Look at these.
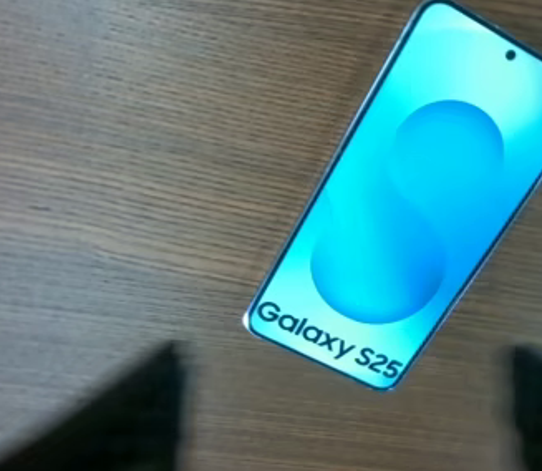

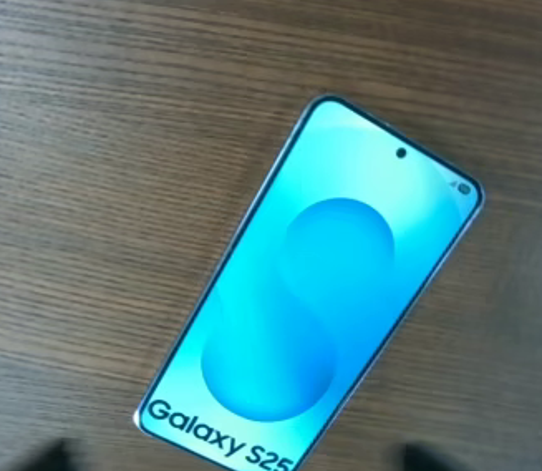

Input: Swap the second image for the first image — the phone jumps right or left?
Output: right
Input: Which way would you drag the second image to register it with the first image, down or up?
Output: up
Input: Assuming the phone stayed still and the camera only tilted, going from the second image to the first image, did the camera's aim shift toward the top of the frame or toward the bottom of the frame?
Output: toward the bottom of the frame
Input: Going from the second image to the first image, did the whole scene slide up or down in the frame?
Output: up
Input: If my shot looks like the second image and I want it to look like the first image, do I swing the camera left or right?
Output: left
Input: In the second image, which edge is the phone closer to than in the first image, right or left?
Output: left
